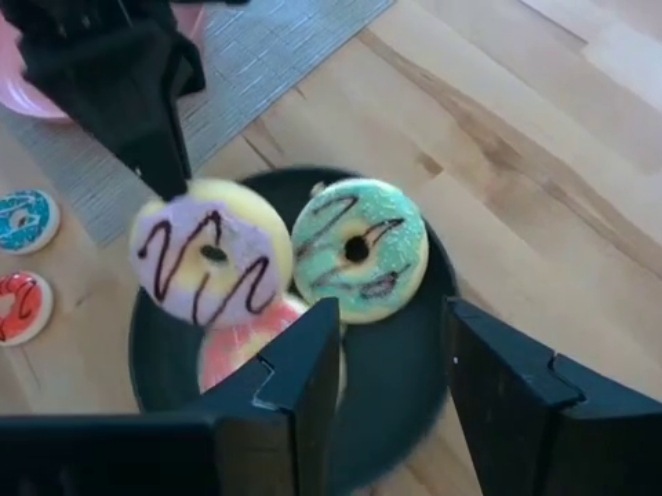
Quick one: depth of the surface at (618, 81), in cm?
About 29.9cm from the camera.
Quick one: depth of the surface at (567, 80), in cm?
About 30.6cm from the camera.
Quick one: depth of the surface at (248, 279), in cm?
About 20.1cm from the camera.
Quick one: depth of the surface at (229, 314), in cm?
About 20.6cm from the camera.
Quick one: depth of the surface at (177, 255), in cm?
About 20.1cm from the camera.
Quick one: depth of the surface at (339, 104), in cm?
About 33.3cm from the camera.
